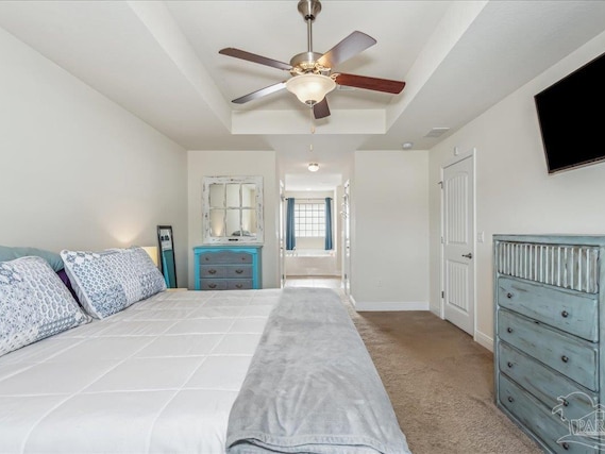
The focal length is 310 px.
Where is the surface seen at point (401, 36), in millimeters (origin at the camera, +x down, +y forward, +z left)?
(-1444, 2330, -754)

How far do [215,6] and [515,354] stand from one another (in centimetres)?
288

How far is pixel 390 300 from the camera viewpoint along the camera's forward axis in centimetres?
453

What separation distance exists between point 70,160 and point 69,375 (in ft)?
6.11

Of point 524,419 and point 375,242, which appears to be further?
point 375,242

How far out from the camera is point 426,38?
2.33 metres

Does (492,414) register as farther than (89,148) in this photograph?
No

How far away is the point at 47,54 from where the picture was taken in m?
2.09

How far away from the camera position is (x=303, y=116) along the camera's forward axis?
3723 mm

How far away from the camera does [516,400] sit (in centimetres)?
182

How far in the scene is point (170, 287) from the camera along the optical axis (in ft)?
12.0

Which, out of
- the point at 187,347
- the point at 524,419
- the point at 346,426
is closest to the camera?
the point at 346,426

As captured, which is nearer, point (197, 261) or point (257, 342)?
point (257, 342)

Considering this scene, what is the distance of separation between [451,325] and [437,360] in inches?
45.8

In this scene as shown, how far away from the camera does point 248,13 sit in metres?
2.10

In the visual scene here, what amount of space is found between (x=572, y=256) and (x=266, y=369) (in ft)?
4.93

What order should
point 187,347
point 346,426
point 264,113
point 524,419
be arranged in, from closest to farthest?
point 346,426 < point 187,347 < point 524,419 < point 264,113

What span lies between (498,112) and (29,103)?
3.60 meters

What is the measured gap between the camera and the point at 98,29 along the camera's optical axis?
1.80 metres

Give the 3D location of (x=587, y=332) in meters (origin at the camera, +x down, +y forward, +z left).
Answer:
(0.48, 1.35, -1.29)

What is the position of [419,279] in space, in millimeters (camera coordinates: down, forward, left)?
(772, 4520, -1733)

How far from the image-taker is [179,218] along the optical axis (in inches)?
169

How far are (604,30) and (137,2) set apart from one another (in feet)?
8.69
